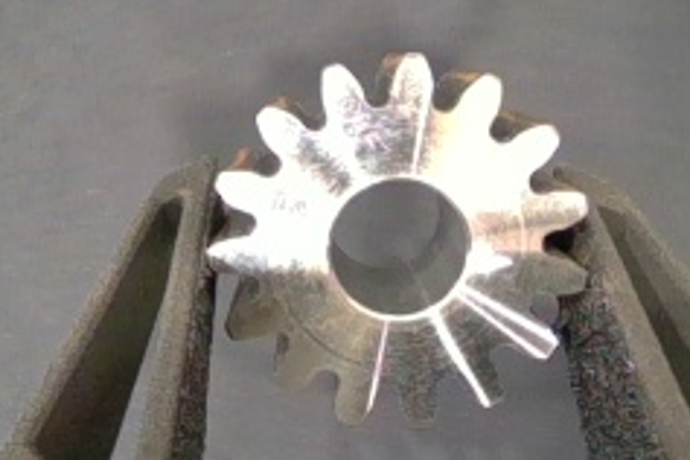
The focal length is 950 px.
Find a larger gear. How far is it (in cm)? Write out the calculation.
Position in the image: (397, 324)
Opposite edges: (392, 59), (405, 411)
Span in pixels = sqrt((405 - 392)^2 + (411 - 59)^2) = 352 px
Real span ≈ 4.0 cm
Distance from the camera = focal length * real span / span in pixels = 950 * 4.0 / 352 = 10.8 cm
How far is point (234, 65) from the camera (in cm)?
20.2
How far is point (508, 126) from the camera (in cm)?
10.5
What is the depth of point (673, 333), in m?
0.093
